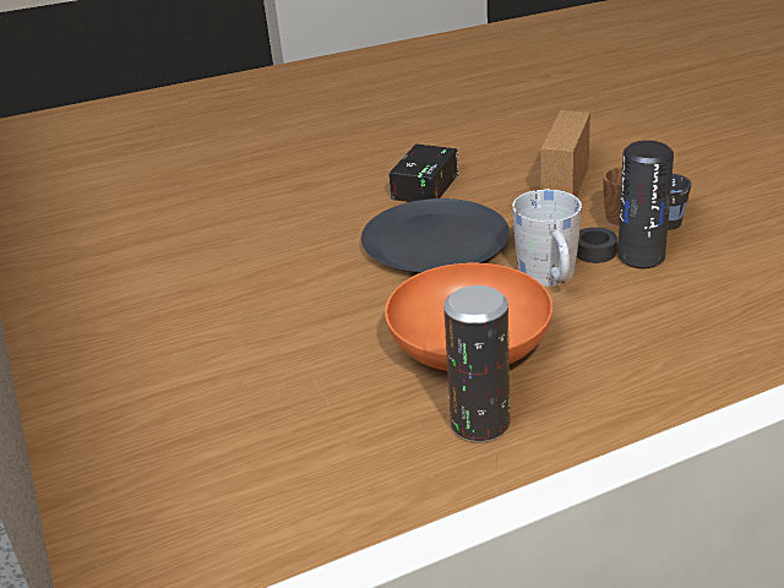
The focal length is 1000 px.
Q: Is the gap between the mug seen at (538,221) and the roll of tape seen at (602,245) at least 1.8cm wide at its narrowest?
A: No.
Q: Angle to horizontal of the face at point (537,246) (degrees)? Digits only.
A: 86
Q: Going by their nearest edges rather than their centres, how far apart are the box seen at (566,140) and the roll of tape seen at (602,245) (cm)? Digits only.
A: 8.0
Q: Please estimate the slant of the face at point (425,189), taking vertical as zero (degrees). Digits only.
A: 0
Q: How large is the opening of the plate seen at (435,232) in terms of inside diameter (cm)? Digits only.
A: 17.0
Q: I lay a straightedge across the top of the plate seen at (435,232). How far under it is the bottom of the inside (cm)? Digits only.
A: 1.0
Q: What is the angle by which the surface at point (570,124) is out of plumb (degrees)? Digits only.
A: 90
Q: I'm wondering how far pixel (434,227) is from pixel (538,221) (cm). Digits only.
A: 19.6
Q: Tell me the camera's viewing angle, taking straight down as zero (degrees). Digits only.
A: 57
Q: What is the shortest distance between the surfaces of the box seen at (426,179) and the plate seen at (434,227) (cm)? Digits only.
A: 0.7
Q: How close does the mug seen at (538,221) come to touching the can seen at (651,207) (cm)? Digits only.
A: 4.7
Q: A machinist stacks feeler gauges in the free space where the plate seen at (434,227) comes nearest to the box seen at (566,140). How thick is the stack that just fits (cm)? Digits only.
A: 6.5
